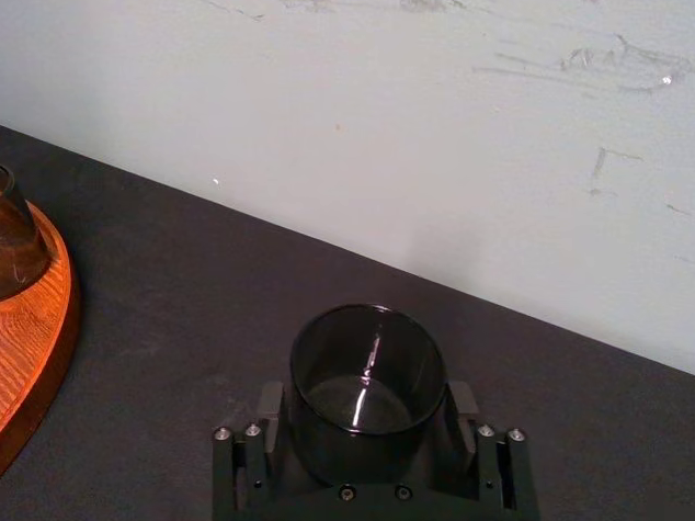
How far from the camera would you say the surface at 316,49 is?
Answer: 27.1 centimeters.
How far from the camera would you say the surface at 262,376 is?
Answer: 24.6 centimeters.
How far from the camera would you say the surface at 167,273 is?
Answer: 30.3 centimeters.
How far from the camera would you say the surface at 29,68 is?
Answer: 37.5 centimeters.
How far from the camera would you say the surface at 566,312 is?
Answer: 31.1 centimeters.
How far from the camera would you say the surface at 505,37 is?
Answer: 22.9 centimeters.
